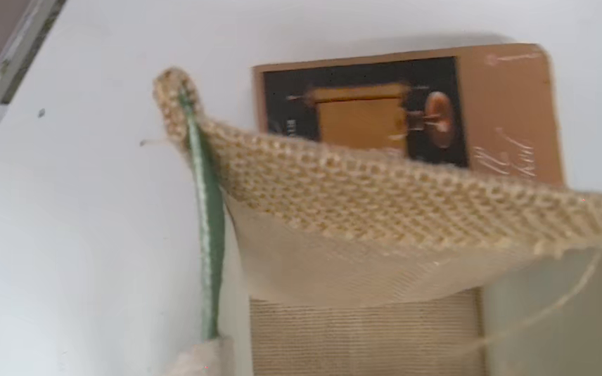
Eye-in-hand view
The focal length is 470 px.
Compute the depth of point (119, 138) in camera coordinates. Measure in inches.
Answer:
13.3 inches
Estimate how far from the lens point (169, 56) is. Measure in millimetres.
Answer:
369 millimetres
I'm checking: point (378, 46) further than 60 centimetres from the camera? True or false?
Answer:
False
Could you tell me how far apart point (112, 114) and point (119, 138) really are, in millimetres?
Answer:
19 millimetres
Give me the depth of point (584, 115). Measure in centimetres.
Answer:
41.8 centimetres
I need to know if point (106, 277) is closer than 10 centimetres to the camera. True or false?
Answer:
False
